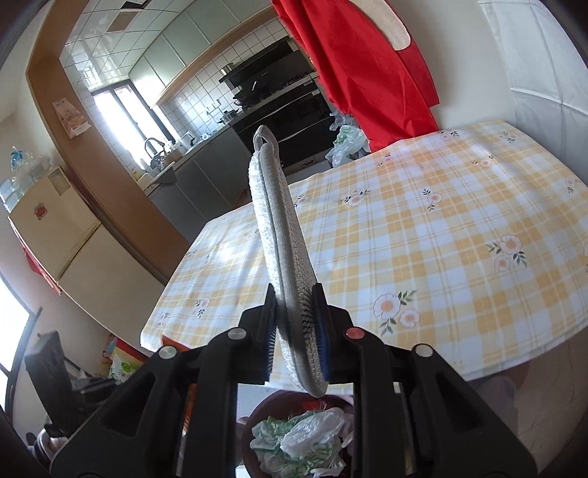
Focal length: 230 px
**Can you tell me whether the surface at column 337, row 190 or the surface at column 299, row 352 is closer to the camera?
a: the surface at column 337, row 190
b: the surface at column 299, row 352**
b: the surface at column 299, row 352

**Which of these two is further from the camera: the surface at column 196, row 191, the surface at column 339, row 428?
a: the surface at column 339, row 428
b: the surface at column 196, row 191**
b: the surface at column 196, row 191

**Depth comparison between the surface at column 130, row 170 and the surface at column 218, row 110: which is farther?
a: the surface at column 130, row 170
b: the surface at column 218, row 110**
b: the surface at column 218, row 110

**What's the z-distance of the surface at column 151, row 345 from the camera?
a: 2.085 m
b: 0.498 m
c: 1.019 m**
b: 0.498 m

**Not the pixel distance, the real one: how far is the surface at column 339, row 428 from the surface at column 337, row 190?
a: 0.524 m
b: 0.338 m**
a: 0.524 m

